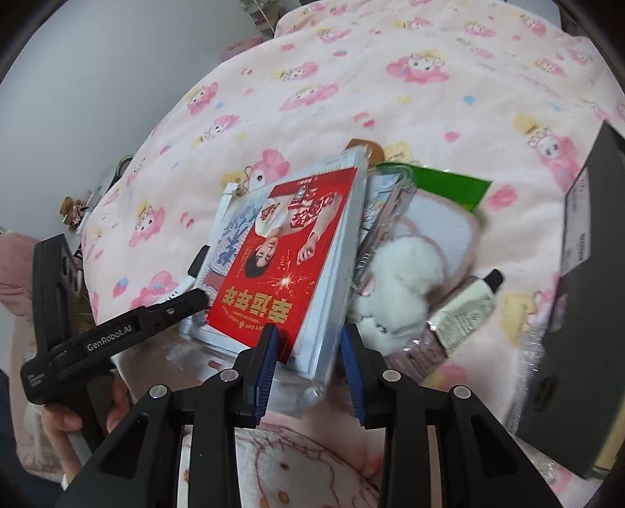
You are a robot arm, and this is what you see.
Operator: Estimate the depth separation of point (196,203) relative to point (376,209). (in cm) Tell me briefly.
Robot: Estimated 13.3 cm.
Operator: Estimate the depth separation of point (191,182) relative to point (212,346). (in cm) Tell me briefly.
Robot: Estimated 14.1 cm.
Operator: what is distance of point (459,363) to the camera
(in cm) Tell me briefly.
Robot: Maybe 12.8 cm.
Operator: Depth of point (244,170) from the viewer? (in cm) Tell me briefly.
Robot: Approximately 26.6 cm.
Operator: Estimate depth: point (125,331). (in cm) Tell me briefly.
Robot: I'd estimate 11.4 cm.
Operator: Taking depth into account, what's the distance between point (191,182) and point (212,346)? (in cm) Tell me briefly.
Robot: About 24.3 cm.
